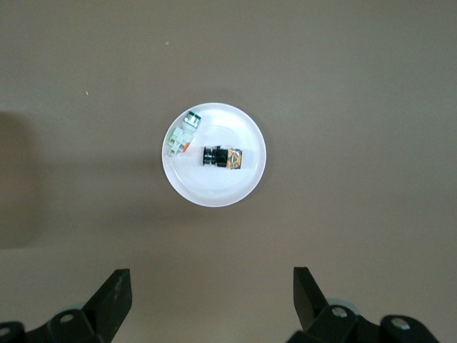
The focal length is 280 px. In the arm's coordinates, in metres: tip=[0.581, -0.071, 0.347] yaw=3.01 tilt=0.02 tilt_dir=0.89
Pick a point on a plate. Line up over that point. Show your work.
Plate: at (211, 186)
Spot straight below the gripper: (224, 180)
Error right in the image ≈ -0.024 m
Error up in the image ≈ -0.011 m
Image right, in the arm's axes = (cos(yaw), sin(yaw)) = (cos(3.01), sin(3.01)) = (-0.991, 0.131)
Image up, in the arm's axes = (-sin(yaw), cos(yaw)) = (-0.131, -0.991)
Move = error right × image right + error up × image up = -0.024 × (-0.991, 0.131) + (-0.011) × (-0.131, -0.991) = (0.025, 0.008) m
New position = tip + move = (0.581, -0.071) + (0.025, 0.008) = (0.606, -0.063) m
Distance to move = √(0.025² + 0.008²) = 0.026 m
Already lined up (within 0.02 m)? 0.026 ≥ 0.02, so no
